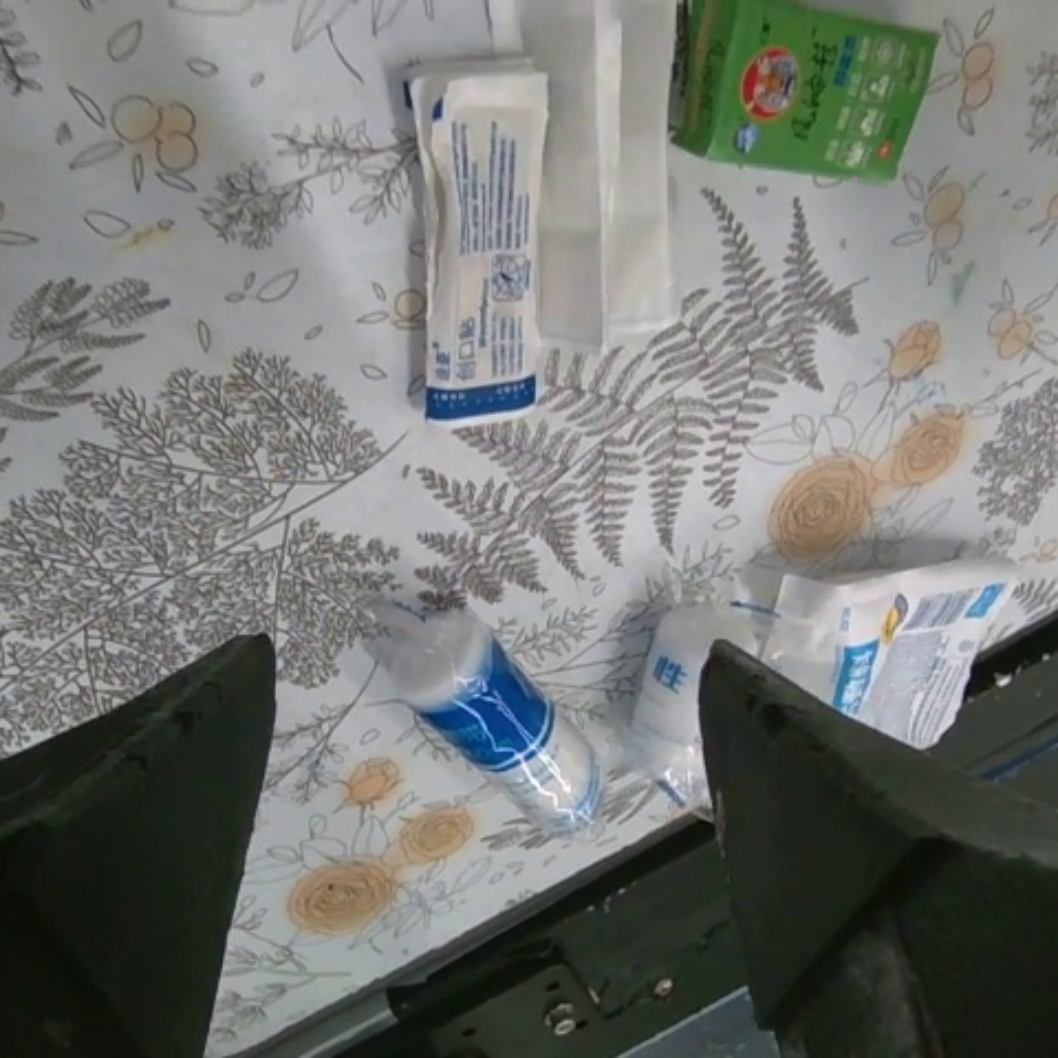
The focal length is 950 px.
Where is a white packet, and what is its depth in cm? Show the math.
Position in the image: (479, 100)
Edges: (477, 63), (494, 417)
Size in the image = √((494 − 477)² + (417 − 63)²) = 354 px
Real size ≈ 8.2 cm
Depth = focal length × real size ÷ size in the image = 950 × 8.2 ÷ 354 = 22.0 cm
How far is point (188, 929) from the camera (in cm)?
10.9
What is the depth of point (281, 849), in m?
0.318
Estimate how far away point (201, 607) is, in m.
0.260
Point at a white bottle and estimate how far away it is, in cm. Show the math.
Position in the image: (466, 688)
Edges: (450, 743), (526, 676)
Size in the image = √((526 − 450)² + (743 − 676)²) = 101 px
Real size ≈ 2.9 cm
Depth = focal length × real size ÷ size in the image = 950 × 2.9 ÷ 101 = 27.3 cm
